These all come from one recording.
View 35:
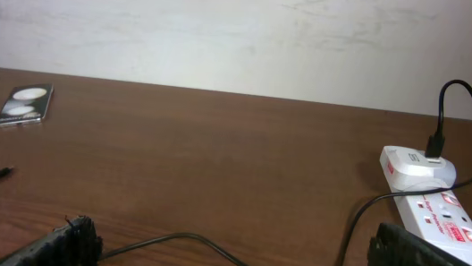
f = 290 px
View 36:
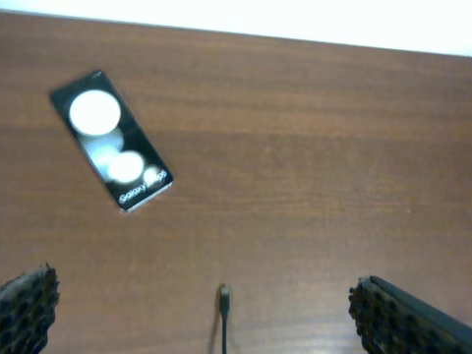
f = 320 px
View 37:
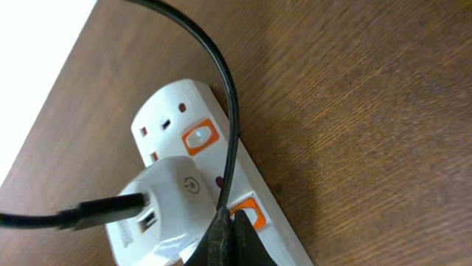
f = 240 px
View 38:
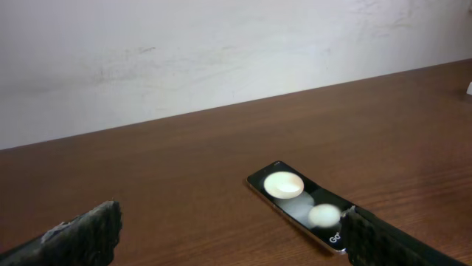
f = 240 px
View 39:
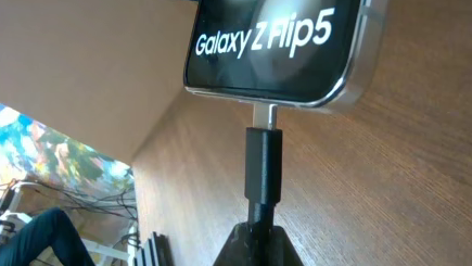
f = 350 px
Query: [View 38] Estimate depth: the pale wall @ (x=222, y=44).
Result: Around 56.2 centimeters
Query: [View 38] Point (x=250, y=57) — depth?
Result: Around 59.0 centimeters
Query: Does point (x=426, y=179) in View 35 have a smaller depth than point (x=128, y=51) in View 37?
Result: No
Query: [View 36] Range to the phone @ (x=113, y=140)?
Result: Around 35.8 centimeters
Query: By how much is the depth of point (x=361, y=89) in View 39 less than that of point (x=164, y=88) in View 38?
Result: 51.8 centimeters
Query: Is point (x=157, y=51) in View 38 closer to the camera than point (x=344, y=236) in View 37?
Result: No
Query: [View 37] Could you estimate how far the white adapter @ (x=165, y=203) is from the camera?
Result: Around 11.0 centimeters
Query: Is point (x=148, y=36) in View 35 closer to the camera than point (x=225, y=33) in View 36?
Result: No
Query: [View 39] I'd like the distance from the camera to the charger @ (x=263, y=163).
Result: Around 9.3 centimeters
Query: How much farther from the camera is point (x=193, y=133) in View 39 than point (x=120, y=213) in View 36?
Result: 33.0 centimeters
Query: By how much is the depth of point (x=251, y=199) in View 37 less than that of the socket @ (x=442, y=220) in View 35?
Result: 17.2 centimeters
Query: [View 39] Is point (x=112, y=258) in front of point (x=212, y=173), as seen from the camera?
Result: No
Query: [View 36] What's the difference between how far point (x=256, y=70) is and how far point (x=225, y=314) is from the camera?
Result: Around 8.9 centimeters
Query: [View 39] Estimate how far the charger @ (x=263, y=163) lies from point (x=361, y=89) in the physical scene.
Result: Around 3.8 centimeters
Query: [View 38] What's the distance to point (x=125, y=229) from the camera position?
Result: Around 31.6 centimeters
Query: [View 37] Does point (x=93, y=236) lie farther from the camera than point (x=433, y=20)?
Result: Yes
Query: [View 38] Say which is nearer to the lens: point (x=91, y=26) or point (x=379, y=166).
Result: Point (x=379, y=166)
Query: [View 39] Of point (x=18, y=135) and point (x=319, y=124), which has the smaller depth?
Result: Point (x=319, y=124)
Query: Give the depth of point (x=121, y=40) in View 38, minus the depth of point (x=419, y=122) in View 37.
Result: 40.6 centimeters
